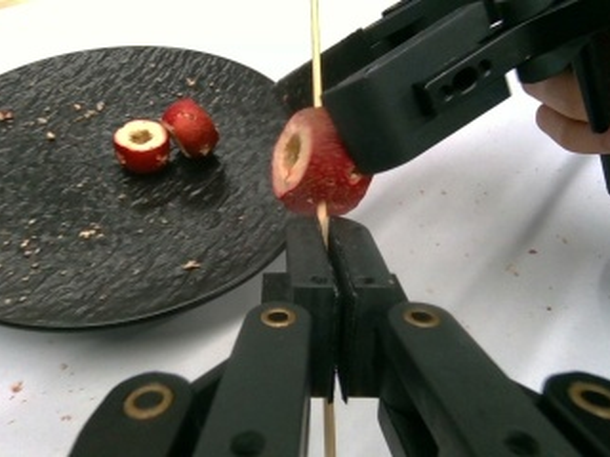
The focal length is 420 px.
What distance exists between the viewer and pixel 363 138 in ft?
0.331

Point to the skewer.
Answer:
(315,58)

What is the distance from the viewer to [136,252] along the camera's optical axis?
0.597ft

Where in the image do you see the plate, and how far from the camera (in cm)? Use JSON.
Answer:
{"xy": [20, 237], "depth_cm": 17.8}

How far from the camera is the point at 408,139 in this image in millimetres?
103

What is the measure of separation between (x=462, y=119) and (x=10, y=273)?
0.578 feet

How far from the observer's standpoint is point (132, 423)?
0.170 ft

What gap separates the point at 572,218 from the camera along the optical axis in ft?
0.813

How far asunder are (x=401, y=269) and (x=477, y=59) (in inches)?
4.97

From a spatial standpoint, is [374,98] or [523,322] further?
[523,322]

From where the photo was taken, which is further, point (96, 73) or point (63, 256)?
point (96, 73)

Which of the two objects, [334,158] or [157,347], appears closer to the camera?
[334,158]

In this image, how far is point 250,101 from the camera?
256 mm

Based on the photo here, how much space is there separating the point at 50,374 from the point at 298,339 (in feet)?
0.457

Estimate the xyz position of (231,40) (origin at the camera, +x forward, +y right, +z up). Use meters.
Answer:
(0.338, -0.061, 0.155)

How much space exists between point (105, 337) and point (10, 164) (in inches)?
4.42

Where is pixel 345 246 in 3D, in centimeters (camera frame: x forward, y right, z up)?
(9.0, 0.9, -0.4)

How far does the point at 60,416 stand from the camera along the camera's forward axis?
0.481ft

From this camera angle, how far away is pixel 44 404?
0.148 metres
